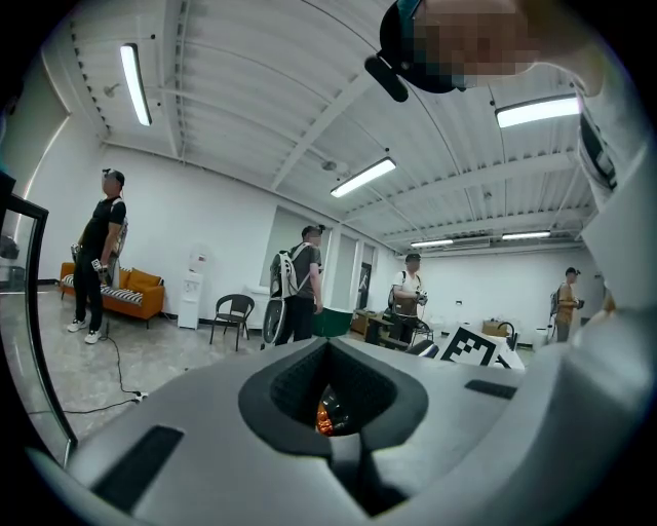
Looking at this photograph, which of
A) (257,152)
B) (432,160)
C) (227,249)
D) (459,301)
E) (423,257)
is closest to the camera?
(432,160)

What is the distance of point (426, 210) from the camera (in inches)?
117.21

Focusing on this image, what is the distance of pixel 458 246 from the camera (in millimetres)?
3751

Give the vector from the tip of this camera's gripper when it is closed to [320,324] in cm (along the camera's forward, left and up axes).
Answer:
(303.2, 16.1, -124.2)

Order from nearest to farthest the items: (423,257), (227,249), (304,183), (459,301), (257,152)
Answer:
1. (257,152)
2. (227,249)
3. (304,183)
4. (459,301)
5. (423,257)

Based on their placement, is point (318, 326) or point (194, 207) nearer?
point (194, 207)

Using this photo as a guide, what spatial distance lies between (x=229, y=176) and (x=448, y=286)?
20.613ft

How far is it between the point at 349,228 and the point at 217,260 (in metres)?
3.42

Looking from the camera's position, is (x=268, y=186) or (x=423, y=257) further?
(x=423, y=257)

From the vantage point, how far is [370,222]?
411.8 centimetres

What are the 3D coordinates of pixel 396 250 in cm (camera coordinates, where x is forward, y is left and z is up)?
(500.3, -233.0, 43.0)

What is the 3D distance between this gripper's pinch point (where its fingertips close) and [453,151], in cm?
260.9

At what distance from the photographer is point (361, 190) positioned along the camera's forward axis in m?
2.85

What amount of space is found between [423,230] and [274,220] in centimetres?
381.0

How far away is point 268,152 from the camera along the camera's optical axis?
6.938ft

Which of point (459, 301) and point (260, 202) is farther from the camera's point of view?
point (459, 301)

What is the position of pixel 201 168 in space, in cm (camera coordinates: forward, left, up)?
(218.2, 238.4, 177.4)

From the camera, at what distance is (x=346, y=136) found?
168.9cm

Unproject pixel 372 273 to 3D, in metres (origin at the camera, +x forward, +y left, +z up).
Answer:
(4.942, -1.435, -0.358)

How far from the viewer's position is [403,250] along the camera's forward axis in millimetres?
5115

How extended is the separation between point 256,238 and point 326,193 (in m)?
1.74

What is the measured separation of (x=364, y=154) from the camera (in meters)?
1.96

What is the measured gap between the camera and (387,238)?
462.8cm

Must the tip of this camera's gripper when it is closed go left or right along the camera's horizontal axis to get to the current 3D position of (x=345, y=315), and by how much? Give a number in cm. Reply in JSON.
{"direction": "right", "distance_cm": 38.8}

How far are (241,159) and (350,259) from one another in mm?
3601

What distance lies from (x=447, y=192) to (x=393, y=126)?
1651 mm

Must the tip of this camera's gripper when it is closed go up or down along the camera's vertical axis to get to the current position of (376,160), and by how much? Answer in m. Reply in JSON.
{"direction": "up", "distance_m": 1.583}
